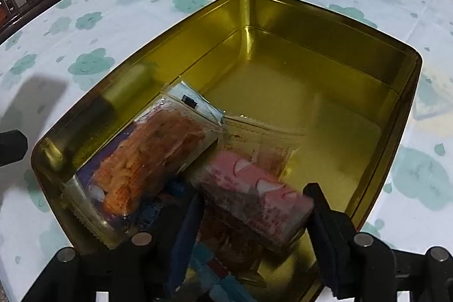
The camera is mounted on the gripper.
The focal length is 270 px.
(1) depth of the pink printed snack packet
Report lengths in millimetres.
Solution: 99 mm from the camera.
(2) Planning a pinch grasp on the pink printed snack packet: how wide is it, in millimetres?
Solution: Around 21 mm, I'd say.
